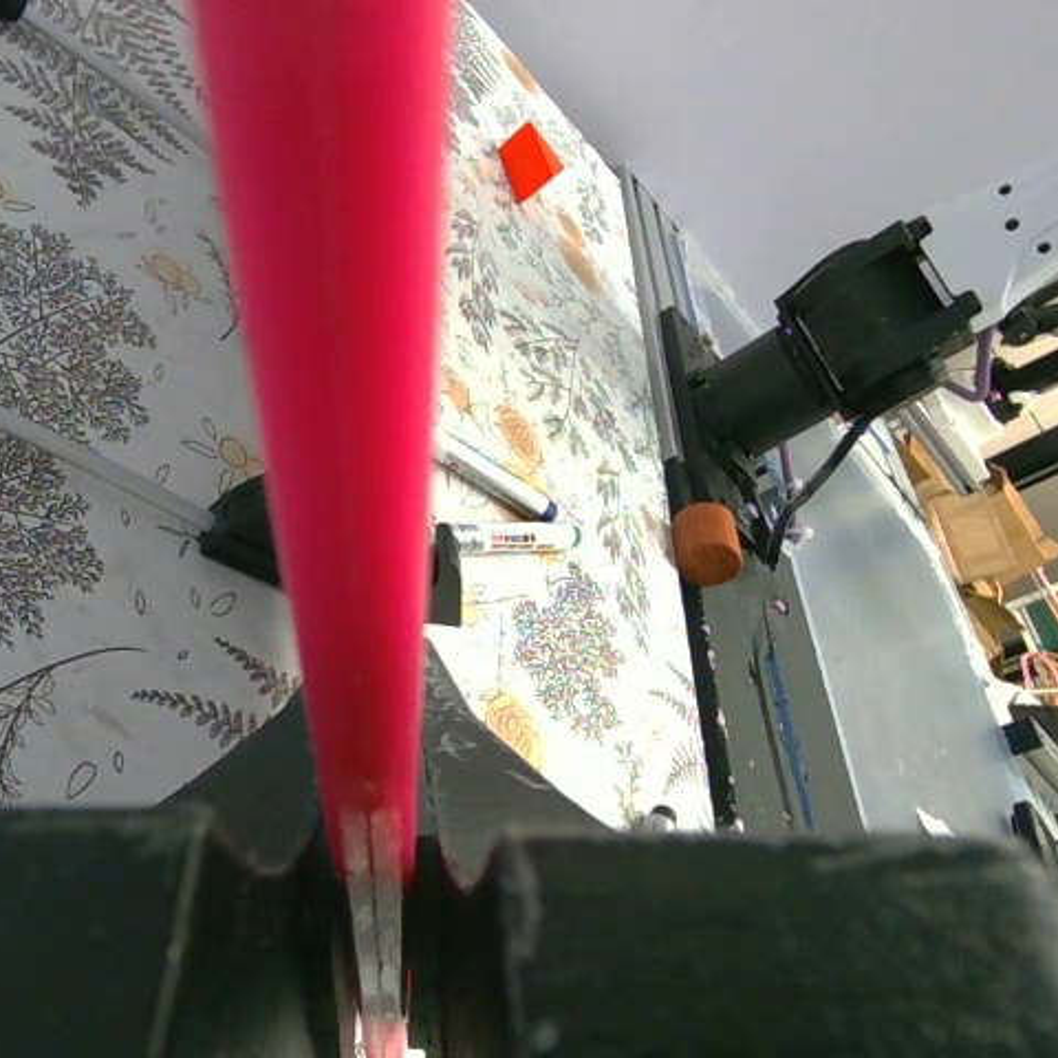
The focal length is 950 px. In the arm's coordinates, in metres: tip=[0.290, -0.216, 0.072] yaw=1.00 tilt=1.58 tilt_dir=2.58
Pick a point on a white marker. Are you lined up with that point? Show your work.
White marker: at (514, 538)
Going straight down, the gripper lands at: (150, 796)
Offset right in the image ≈ 0.121 m
Offset up in the image ≈ 0.136 m
Image right, in the arm's axes = (cos(yaw), sin(yaw)) = (cos(1.00), sin(1.00)) = (0.540, 0.841)
Image up, in the arm's axes = (-sin(yaw), cos(yaw)) = (-0.841, 0.540)
Move = offset right × image right + offset up × image up = 0.121 × (0.540, 0.841) + 0.136 × (-0.841, 0.540) = (-0.049, 0.175) m
Target = tip + move = (0.290, -0.216) + (-0.049, 0.175) = (0.241, -0.041) m
Length of the move = √((-0.049)² + 0.175²) = 0.182 m
Lined up (within 0.02 m)? 0.182 ≥ 0.02, so no
